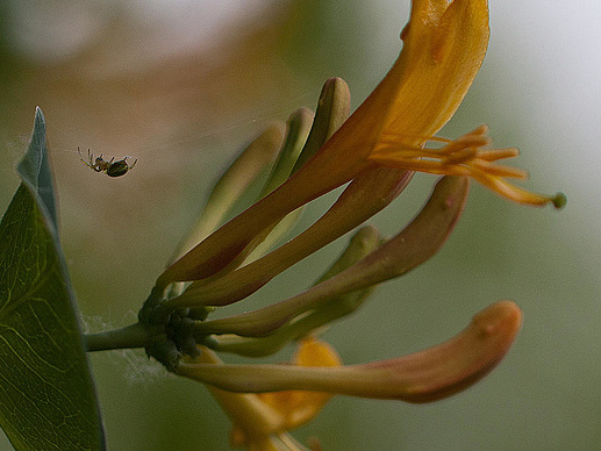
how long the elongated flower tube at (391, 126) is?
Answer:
~3.7 centimetres
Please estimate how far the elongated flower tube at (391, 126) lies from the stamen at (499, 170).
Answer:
~1.0 centimetres
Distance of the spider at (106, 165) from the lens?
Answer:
~12.7 centimetres
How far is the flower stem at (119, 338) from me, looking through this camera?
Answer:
~10.7 centimetres
